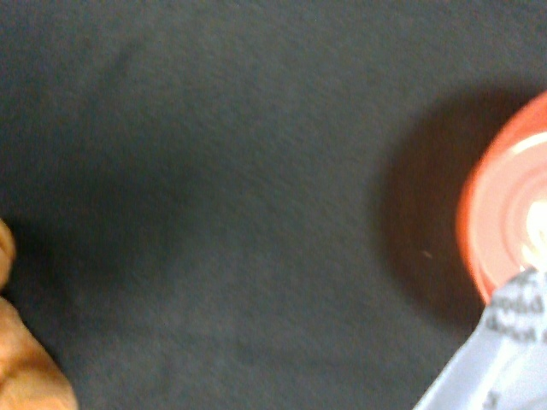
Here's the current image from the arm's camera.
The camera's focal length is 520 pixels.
Operator: Report the depth value at point column 381, row 200. Measure in centimetres. Leave out the unit.
Robot: 24
Operator: Tell me the distance from the viewpoint to point column 386, row 289. Measure in centimetres. Leave out the unit.
Robot: 24
Operator: distance from camera to point column 155, row 250 (centimetres)? Leave out the unit.
Robot: 24
Operator: Estimate the distance from the camera to point column 60, row 182. Measure in centimetres. Leave out the unit.
Robot: 25
Operator: How far is point column 423, row 225 from me, looking through this camera (centimetres)? Leave out the unit.
Robot: 24
Operator: So how far is point column 175, row 268 from point column 60, row 182 (centimetres)? Leave out the unit.
Robot: 7
Operator: How far away does point column 175, row 268 sit from the point where this was shot (centimetres)? Leave out the unit.
Robot: 24
